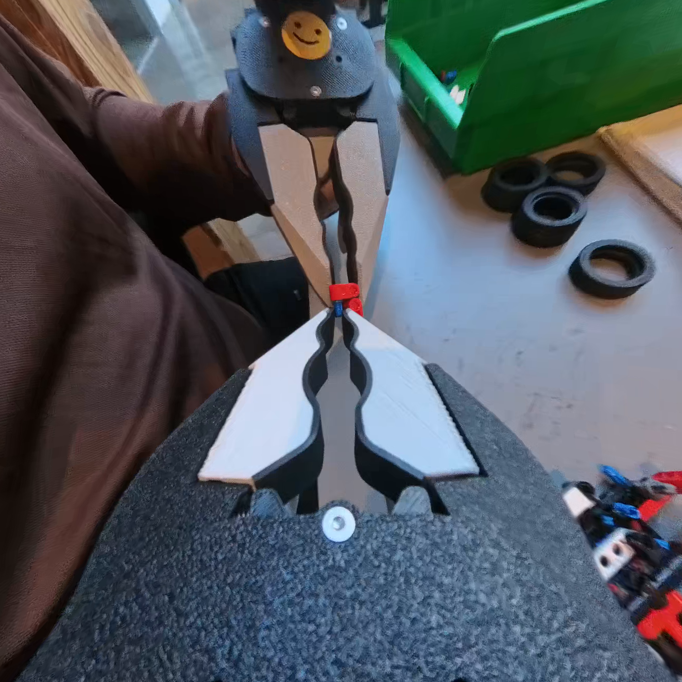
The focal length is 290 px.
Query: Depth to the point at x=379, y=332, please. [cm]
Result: The depth is 11.5 cm.
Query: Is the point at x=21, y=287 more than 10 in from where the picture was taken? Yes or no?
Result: no
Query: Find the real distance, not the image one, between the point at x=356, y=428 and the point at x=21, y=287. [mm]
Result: Roughly 201 mm.
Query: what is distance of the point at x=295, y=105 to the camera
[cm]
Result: Depth: 15.1 cm.
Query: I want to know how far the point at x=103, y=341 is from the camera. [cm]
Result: Approximately 18.6 cm.
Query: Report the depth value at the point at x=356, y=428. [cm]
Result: The camera is 7.6 cm from the point at x=356, y=428.
